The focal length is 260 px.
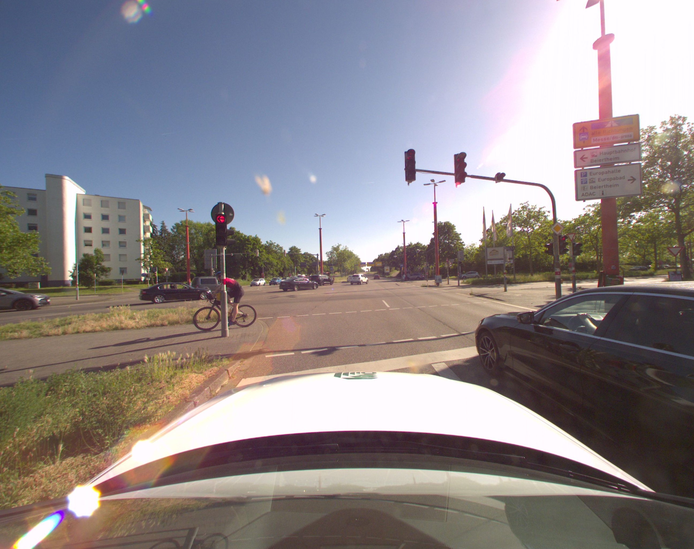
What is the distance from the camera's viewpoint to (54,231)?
47.5 meters

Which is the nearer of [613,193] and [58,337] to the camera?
[58,337]

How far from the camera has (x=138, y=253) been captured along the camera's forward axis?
56876 mm

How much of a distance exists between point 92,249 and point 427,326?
2824 inches

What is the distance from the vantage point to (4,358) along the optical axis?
18.1 feet

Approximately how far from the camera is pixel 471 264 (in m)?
67.2

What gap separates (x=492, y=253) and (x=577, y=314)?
116 ft

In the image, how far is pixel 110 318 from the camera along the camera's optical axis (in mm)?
9172

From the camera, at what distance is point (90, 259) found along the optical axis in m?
43.4

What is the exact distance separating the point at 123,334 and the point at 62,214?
63214 mm

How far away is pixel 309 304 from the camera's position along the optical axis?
13755 millimetres

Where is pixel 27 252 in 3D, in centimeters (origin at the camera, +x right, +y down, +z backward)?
(-4343, -276, -3480)

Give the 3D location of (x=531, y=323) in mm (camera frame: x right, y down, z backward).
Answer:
(2106, 586, -3040)

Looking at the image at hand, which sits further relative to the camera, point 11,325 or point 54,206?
point 54,206

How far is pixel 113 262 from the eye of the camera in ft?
179

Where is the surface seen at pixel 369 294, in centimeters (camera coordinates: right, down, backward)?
(132, 162, -1998)

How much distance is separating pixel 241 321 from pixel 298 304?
624 cm

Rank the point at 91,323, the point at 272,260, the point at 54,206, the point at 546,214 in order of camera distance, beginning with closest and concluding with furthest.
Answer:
the point at 91,323, the point at 546,214, the point at 54,206, the point at 272,260

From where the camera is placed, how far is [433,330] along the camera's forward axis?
23.2 feet

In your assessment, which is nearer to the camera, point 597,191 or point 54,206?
point 597,191

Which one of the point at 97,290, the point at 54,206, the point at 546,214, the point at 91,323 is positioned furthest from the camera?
the point at 54,206

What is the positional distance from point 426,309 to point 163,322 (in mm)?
10110

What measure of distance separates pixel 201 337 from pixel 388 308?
7.55m
